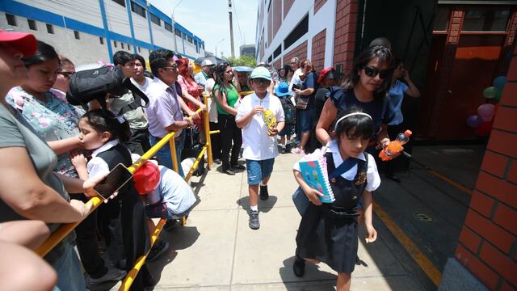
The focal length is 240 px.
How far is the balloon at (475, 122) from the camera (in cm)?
529.7
